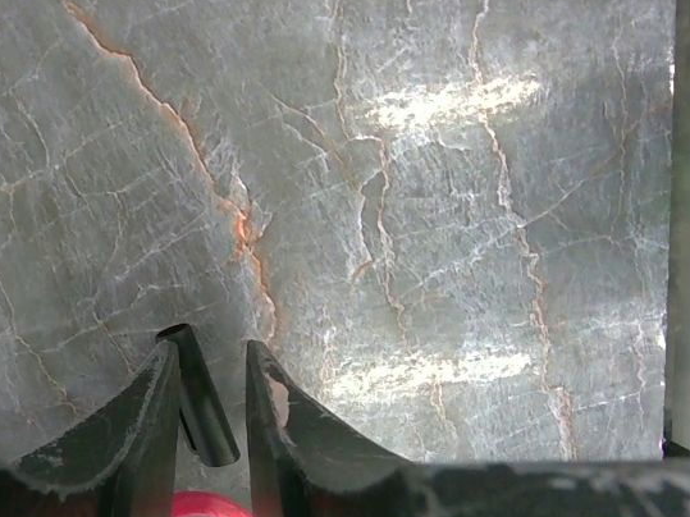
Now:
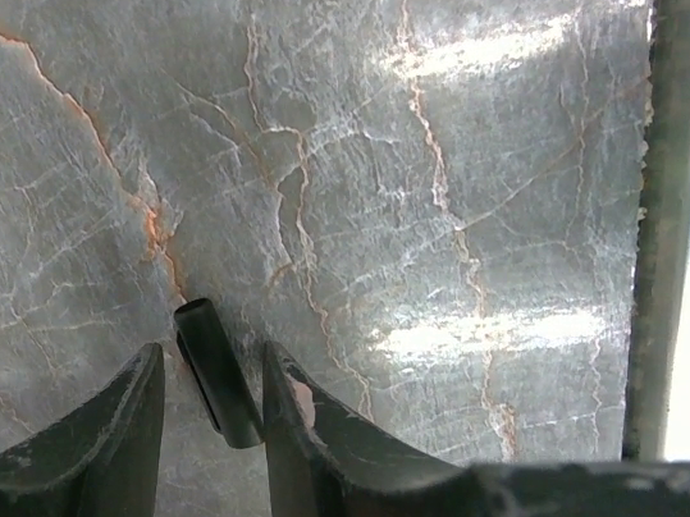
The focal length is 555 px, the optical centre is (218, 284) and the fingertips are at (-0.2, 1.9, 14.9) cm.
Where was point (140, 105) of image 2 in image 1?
[235, 115]
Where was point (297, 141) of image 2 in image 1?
[380, 148]
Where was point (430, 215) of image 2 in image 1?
[496, 214]
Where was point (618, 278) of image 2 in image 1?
[655, 268]
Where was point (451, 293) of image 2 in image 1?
[514, 285]
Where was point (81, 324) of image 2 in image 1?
[164, 326]
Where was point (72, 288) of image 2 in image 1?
[158, 290]
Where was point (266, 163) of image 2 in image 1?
[351, 168]
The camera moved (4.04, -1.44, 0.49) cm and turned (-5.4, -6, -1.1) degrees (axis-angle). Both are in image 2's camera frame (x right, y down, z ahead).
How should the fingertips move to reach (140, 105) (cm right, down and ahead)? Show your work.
Match in image 1: (235, 115)
Lens distortion: small
Without the rotation = (235, 115) rotated by (5.4, 6, 1.1) degrees = (299, 55)
Disparity in x = 299 − 140 = 159 px
Pixels from centre = 299 − 218 = 81 px
Depth = (focal length × move right − pixels from centre × move ahead) / disparity = (555 × 4.04 − 81 × 0.49) / 159 = (2242.2 − 39.69) / 159 = 2202.51 / 159 = 13.9 cm
Right of the camera = (x − centre x) × depth / focal length = (140 − 218) × 13.9 / 555 = -2.0 cm
Down from the camera = (y − centre y) × depth / focal length = (105 − 284) × 13.9 / 555 = -4.5 cm
Offset = (right, down, depth) − fingertips = (-2.0, -4.5, 13.9) − (-0.2, 1.9, 14.9) = (-1.8, -6.4, -1.0) cm
Between the fingers? no
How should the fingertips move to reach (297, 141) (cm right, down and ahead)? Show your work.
Match in image 1: (380, 148)
Lens distortion: small
Without the rotation = (380, 148) rotated by (5.4, 6, 1.1) degrees = (454, 89)
Disparity in x = 454 − 297 = 157 px
Pixels from centre = 454 − 218 = 236 px
Depth = (focal length × move right − pixels from centre × move ahead) / disparity = (555 × 4.04 − 236 × 0.49) / 157 = (2242.2 − 115.64) / 157 = 2126.56 / 157 = 13.5 cm
Right of the camera = (x − centre x) × depth / focal length = (297 − 218) × 13.5 / 555 = 1.9 cm
Down from the camera = (y − centre y) × depth / focal length = (141 − 284) × 13.5 / 555 = -3.5 cm
Offset = (right, down, depth) − fingertips = (1.9, -3.5, 13.5) − (-0.2, 1.9, 14.9) = (2.1, -5.4, -1.4) cm
Between the fingers? no
